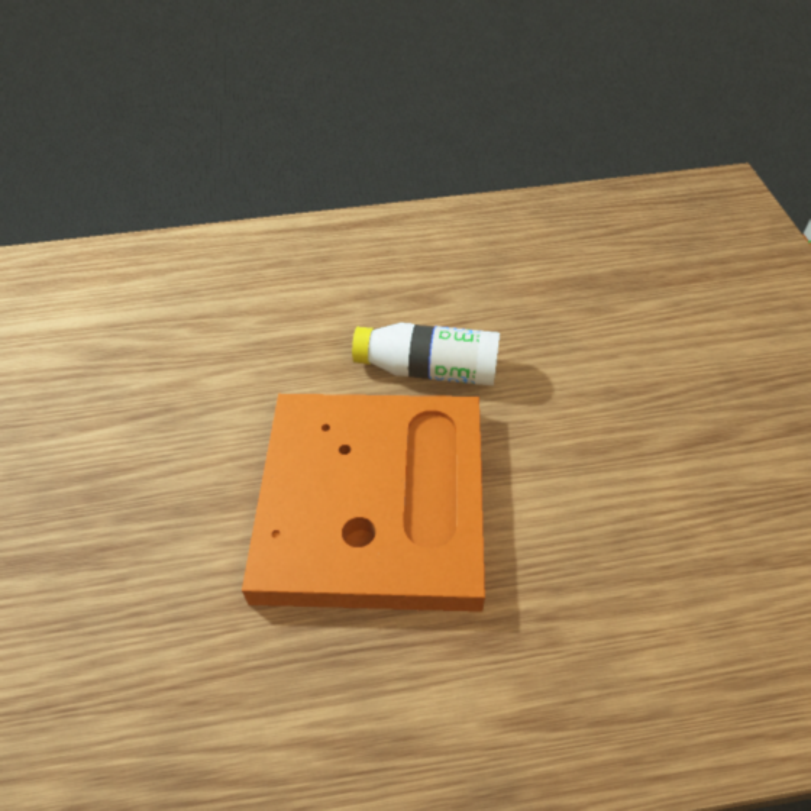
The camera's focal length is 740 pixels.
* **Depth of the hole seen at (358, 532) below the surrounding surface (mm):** 19 mm
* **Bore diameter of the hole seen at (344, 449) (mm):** 10 mm
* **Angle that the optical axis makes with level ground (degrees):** 52°
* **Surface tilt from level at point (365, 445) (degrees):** 0°
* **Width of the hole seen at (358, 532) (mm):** 24 mm
